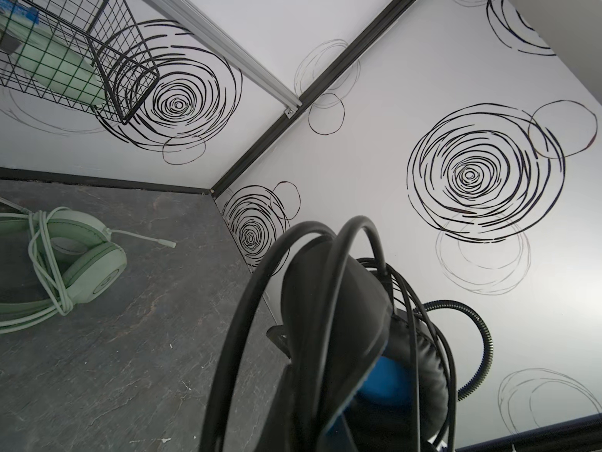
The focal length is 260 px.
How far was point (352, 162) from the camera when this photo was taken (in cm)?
76.6

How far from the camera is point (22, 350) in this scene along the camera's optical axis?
1.245 feet

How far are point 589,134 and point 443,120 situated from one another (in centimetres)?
28.3

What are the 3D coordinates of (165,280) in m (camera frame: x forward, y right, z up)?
(0.612, -0.318, -0.120)

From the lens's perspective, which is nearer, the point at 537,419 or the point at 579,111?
the point at 579,111

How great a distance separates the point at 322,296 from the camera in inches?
3.28

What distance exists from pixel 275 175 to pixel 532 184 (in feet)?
2.272

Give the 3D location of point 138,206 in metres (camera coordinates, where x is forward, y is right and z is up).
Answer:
(0.664, -0.413, 0.046)

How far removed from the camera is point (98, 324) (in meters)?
0.466

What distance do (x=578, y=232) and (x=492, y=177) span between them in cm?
20.0

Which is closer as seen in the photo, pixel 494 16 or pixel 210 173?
pixel 494 16

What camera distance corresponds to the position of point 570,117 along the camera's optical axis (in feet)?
1.810

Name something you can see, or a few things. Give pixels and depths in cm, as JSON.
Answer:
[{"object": "side wall", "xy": [598, 305], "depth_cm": 54.1}]

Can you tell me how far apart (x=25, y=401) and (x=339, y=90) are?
886 mm

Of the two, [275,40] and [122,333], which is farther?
[275,40]

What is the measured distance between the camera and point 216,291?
71.3 centimetres

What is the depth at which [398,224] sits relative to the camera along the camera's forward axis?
0.715 meters

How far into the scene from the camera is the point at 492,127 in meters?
0.614
